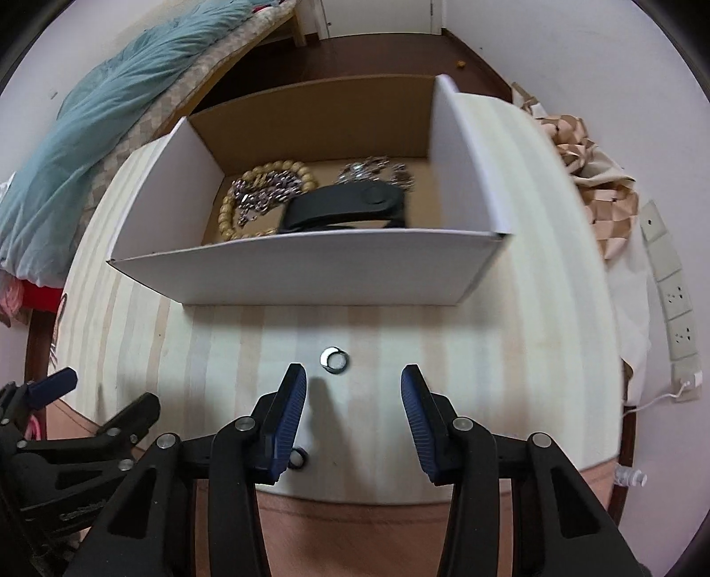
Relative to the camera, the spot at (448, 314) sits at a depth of 141 mm.
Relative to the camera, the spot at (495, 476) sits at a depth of 49 mm.
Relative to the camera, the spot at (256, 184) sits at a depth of 182 mm.
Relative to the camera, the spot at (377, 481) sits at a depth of 116 mm.
